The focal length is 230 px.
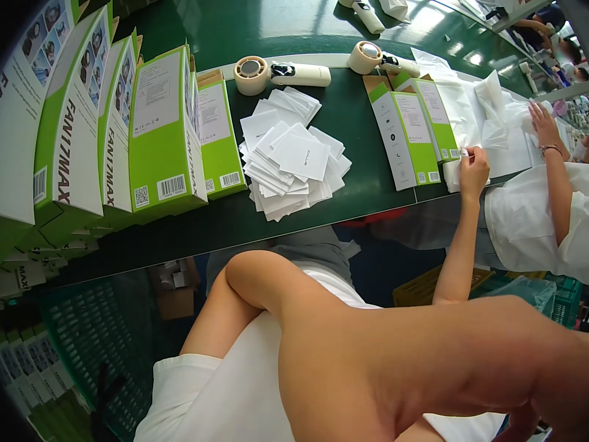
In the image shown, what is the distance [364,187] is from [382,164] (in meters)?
0.055

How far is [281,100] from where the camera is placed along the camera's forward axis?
0.335 m

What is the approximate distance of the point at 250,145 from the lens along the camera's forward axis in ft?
1.094

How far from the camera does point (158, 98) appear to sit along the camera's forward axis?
0.547ft

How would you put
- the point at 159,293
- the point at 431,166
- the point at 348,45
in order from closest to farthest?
the point at 431,166, the point at 348,45, the point at 159,293

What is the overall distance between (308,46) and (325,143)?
0.234 m

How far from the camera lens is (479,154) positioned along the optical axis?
0.330 m

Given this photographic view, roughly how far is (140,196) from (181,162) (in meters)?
0.048

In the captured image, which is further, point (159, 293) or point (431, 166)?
point (159, 293)

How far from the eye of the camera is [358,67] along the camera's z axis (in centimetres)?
35.5

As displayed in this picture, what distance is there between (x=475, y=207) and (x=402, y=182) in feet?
0.570

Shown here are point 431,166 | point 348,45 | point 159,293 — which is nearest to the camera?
point 431,166

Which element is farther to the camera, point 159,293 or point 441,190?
point 159,293

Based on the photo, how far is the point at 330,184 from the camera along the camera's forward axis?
355 millimetres

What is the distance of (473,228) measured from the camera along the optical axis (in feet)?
1.125

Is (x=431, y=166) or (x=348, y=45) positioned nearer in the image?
(x=431, y=166)

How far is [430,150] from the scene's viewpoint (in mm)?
328

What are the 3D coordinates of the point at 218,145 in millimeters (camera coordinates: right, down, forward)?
(-106, -103, 287)

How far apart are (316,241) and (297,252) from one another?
1.97 inches

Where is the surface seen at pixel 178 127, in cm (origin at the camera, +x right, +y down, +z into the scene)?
(-10.4, -8.2, 17.0)

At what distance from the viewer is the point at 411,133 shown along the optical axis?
1.057 ft

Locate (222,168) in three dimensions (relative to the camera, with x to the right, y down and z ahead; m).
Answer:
(-0.098, -0.071, 0.290)

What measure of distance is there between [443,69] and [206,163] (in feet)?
1.947
